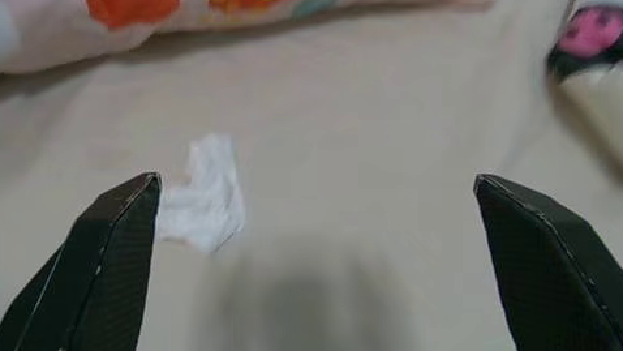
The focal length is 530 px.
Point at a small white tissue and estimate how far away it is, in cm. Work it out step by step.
Location: (201, 212)
Edges: (200, 140), (200, 249)
Size in pixels = 249 - 140 = 109 px
Actual size ≈ 7.4 cm
Distance from the camera = focal length · actual size / size in pixels = 530 · 7.4 / 109 = 36.0 cm
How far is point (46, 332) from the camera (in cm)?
6.7
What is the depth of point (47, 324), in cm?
6.8
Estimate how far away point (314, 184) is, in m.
0.355
